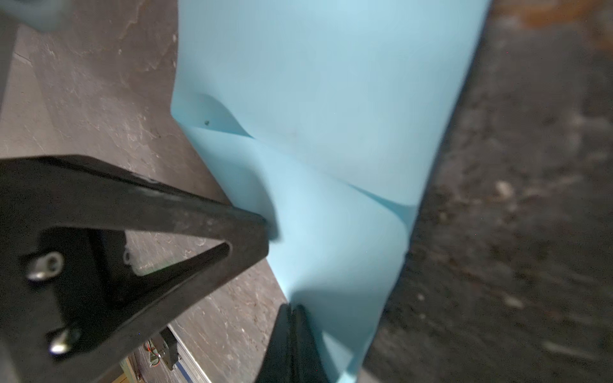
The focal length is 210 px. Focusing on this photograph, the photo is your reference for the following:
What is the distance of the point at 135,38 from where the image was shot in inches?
4.40

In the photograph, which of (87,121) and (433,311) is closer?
(433,311)

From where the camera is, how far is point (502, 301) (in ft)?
0.164

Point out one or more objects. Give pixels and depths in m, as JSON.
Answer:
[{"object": "sheet", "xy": [331, 83], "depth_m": 0.057}]

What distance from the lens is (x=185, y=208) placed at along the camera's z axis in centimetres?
7.1

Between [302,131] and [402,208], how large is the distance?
0.116ft

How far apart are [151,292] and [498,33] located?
11.4cm

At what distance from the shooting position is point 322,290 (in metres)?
0.082

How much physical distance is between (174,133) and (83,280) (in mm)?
74

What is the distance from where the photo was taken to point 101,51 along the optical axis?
0.142 meters

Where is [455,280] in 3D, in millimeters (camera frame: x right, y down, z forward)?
(42, 21, 55)

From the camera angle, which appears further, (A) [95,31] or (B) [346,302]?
(A) [95,31]

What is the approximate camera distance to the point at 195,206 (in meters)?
0.073

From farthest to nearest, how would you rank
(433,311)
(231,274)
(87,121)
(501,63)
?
(87,121) → (231,274) → (433,311) → (501,63)

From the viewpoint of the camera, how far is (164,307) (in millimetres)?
72

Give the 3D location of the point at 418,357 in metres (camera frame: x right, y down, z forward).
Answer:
(0.040, 0.049, 0.068)

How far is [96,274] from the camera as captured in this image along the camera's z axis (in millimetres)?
73

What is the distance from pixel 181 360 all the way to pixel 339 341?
27.7 cm
